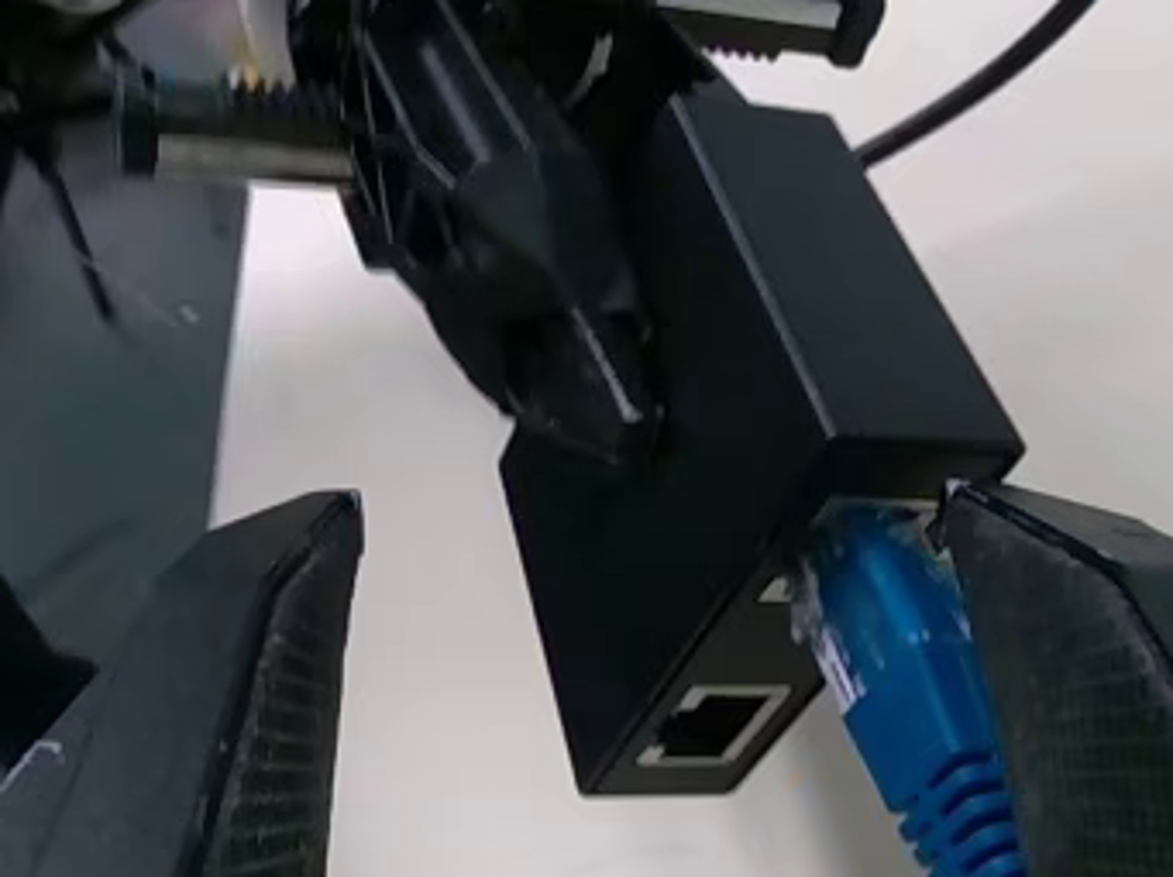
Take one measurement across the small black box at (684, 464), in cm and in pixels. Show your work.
Physical size ≈ 5.5 cm
Edge pixels: (542, 630), (893, 224)
Apparent size = √((893 − 542)² + (630 − 224)²) = 537 px
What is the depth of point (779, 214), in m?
0.121
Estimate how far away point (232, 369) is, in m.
0.365
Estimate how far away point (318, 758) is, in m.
0.082
